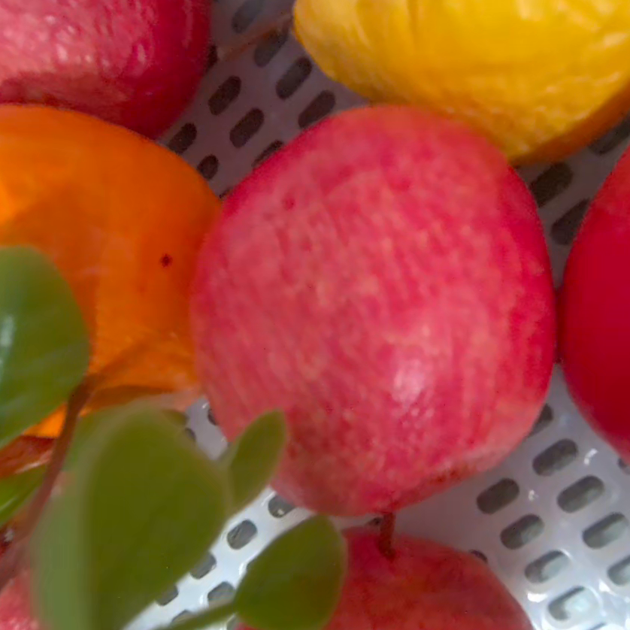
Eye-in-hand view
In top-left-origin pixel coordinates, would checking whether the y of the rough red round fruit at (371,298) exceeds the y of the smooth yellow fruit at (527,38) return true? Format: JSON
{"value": "yes"}
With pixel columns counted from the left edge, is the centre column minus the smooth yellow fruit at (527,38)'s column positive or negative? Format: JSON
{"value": "negative"}
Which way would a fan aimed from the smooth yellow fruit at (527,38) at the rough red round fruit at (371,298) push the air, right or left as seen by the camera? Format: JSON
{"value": "left"}
